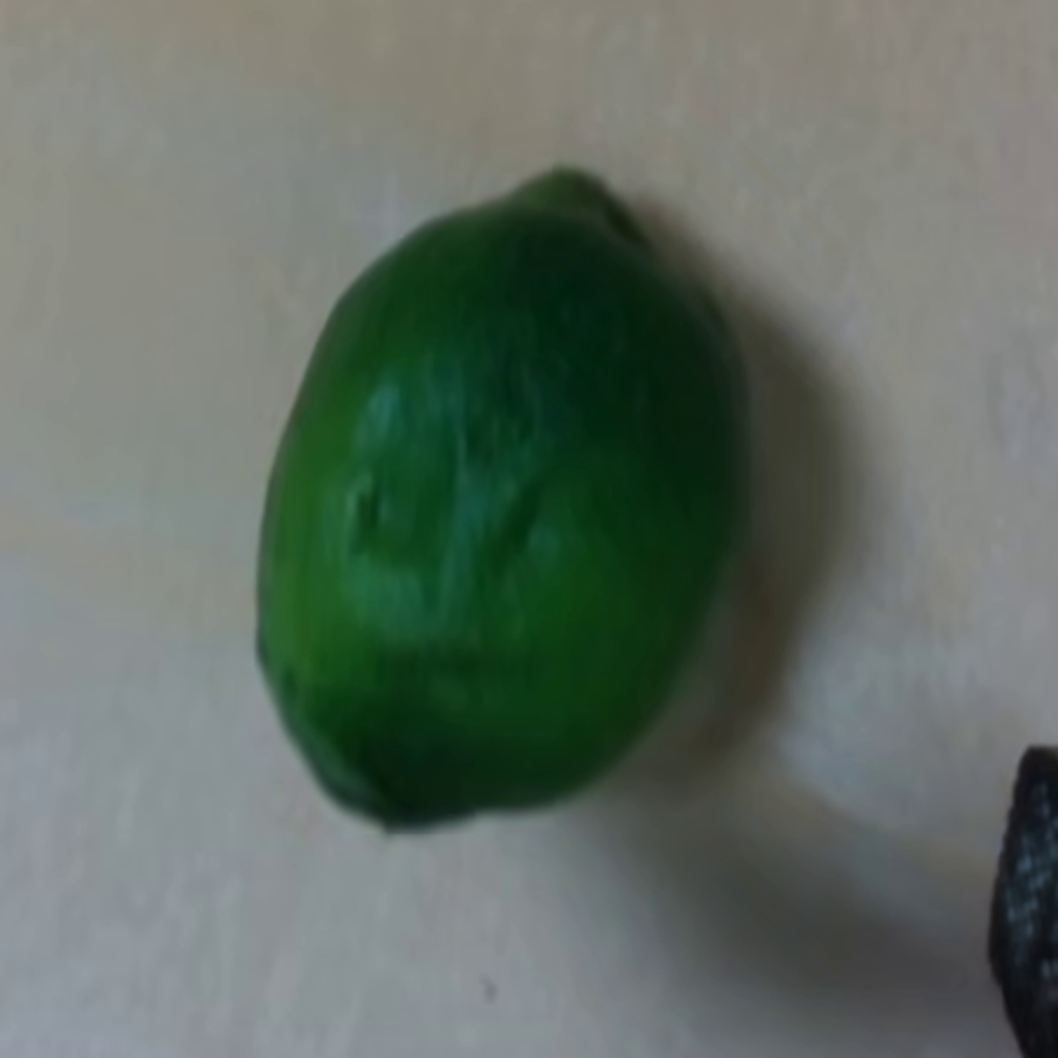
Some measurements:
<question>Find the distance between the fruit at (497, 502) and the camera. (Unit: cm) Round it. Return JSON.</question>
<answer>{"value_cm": 16}</answer>
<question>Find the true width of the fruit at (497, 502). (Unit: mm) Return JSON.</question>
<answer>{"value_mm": 58}</answer>
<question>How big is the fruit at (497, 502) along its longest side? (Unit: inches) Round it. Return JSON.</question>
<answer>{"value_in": 4}</answer>
